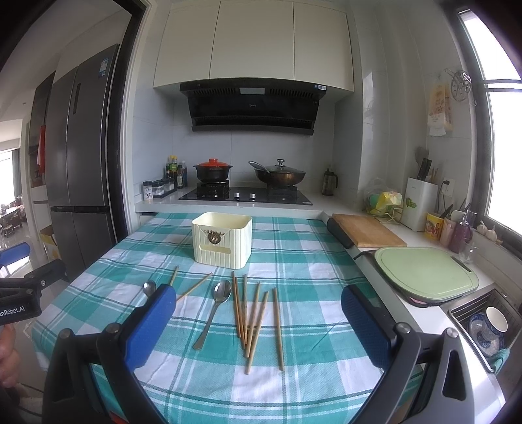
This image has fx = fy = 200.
### Ignoring the half of the frame that the part of the wooden cutting board located at <365, 230> is missing from, which half remains to look at, left or right?
right

### After turning this image 90 degrees to the left, is the wooden cutting board located at <365, 230> in the bottom or top half?
top

